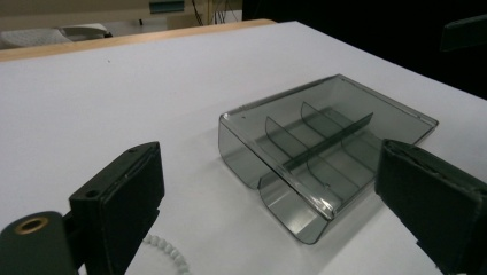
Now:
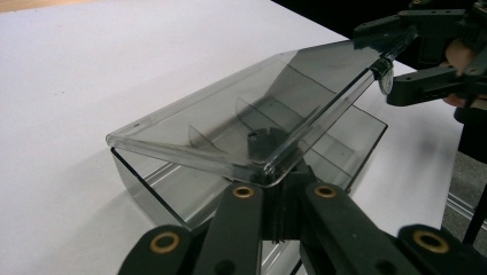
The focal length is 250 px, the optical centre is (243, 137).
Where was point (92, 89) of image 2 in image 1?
[194, 93]
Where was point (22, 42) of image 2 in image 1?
[149, 61]
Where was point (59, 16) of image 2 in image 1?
[170, 45]
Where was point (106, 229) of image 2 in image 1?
[206, 178]
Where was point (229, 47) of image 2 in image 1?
[294, 71]
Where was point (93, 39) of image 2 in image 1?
[193, 61]
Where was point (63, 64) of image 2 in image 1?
[174, 76]
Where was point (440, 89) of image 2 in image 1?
moved
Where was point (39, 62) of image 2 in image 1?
[159, 74]
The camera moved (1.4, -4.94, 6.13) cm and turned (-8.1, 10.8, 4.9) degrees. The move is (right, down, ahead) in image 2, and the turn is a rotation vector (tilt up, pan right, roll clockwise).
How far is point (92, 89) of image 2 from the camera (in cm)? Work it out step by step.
Same point in image 1: (194, 93)
Lens distortion: small
Corrected for the turn = (194, 93) rotated by (8.1, -10.8, -4.9) degrees = (134, 58)
Disparity in x = 134 - 92 = 42 px
Pixels from centre = 134 - 243 = -109 px
Depth = (focal length · move right - pixels from centre · move ahead) / disparity = (250 · 1.4 - (-109) · 6.13) / 42 = (350 - (-668.17)) / 42 = 1018.17 / 42 = 24.2 cm
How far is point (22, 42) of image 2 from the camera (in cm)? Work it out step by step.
Same point in image 1: (149, 61)
Lens distortion: small
Corrected for the turn = (149, 61) rotated by (8.1, -10.8, -4.9) degrees = (74, 22)
Disparity in x = 74 - 22 = 52 px
Pixels from centre = 74 - 243 = -169 px
Depth = (focal length · move right - pixels from centre · move ahead) / disparity = (250 · 1.4 - (-169) · 6.13) / 52 = (350 - (-1035.97)) / 52 = 1385.97 / 52 = 26.7 cm
